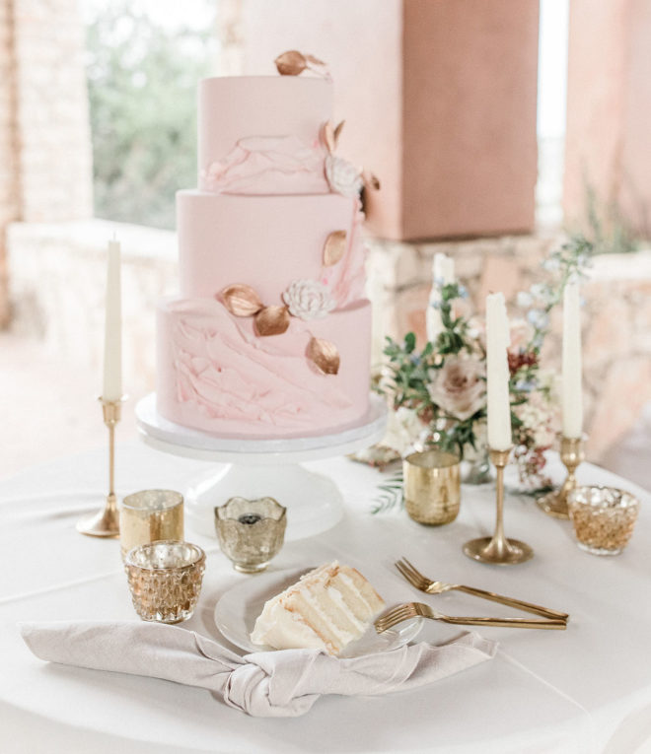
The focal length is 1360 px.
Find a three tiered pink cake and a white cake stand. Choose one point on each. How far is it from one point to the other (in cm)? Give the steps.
Three tiered pink cake: at (266, 271), depth ~ 150.0 cm
White cake stand: at (261, 468), depth ~ 154.8 cm
Difference in the image plane ~ 22.0 cm
Depth difference = 154.8 - 150.0 = 4.8 cm
Distance = sqrt(difference in the image plane**2 + depth difference**2) = sqrt(22.0**2 + 4.8**2) = 22.5 cm
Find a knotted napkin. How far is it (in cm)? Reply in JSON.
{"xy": [253, 669], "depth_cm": 117.1}
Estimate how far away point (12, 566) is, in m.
1.409
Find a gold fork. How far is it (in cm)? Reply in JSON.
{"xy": [459, 620], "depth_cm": 127.8}
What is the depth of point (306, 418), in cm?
149.9
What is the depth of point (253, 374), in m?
1.481
